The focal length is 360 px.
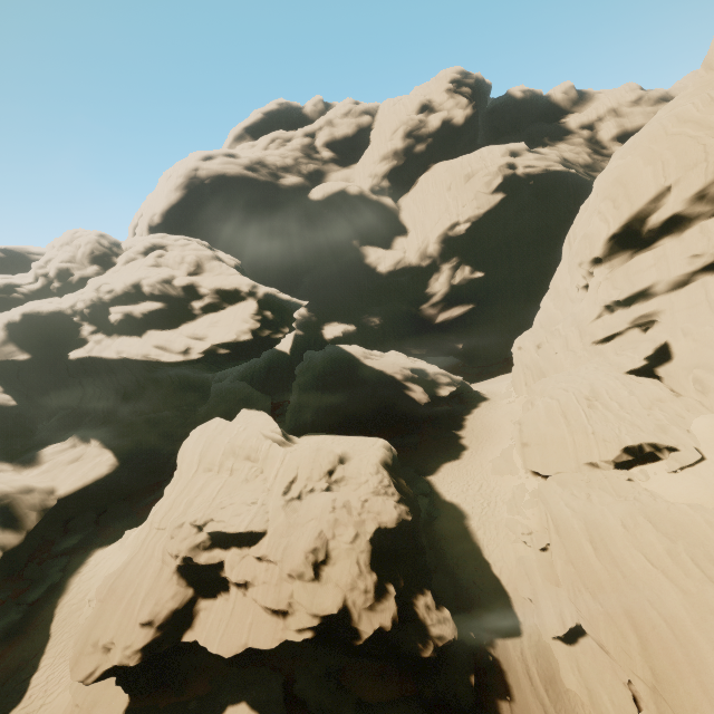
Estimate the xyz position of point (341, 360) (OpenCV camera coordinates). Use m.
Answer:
(-1.80, 0.47, 42.62)

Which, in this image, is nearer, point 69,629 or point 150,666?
point 150,666

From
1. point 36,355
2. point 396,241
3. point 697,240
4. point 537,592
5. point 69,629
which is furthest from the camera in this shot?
point 396,241

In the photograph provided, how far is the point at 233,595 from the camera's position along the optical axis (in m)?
15.2

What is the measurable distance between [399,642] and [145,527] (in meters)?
16.0

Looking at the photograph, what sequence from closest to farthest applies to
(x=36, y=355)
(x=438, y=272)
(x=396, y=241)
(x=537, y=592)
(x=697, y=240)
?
1. (x=537, y=592)
2. (x=697, y=240)
3. (x=36, y=355)
4. (x=438, y=272)
5. (x=396, y=241)

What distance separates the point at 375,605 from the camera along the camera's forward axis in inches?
564

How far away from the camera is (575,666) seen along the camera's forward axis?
48.8 feet

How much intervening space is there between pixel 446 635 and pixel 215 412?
36.4m

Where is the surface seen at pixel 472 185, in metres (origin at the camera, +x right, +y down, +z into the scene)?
(21.41, -31.75, 66.19)

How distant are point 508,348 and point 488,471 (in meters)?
45.9

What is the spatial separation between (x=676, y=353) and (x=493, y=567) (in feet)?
63.4

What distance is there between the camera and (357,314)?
7094cm

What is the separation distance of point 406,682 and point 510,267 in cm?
6575

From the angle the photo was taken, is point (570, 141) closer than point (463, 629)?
No

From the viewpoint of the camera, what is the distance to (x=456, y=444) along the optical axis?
33.5m

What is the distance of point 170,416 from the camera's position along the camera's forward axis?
39.3 meters

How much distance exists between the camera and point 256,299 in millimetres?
35781

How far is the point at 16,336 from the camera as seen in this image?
1425 inches

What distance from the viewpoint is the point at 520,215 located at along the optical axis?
65625 mm

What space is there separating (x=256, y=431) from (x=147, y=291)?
73.4 feet

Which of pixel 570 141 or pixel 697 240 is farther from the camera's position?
pixel 570 141

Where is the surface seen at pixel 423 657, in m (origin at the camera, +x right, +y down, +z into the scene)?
(2.52, 11.44, 13.58)
